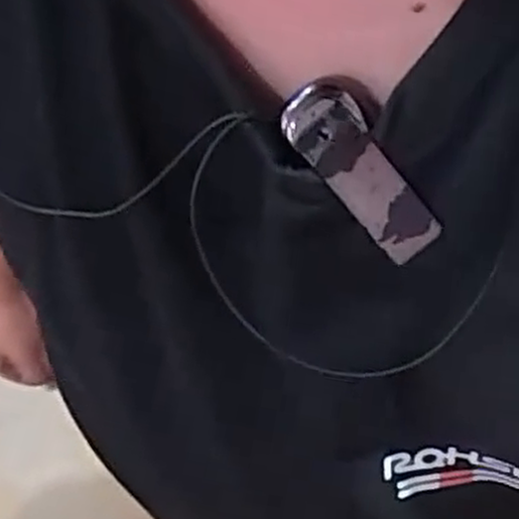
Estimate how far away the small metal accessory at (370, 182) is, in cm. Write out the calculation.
Endpoints: (300, 88), (433, 241)
Real size ≈ 5.6 cm
Size in the image = √((433 − 300)² + (241 − 88)²) = 203 px
Focal length ≈ 770 px
Depth = focal length × real size / size in the image = 770 × 5.6 / 203 = 21.2 cm
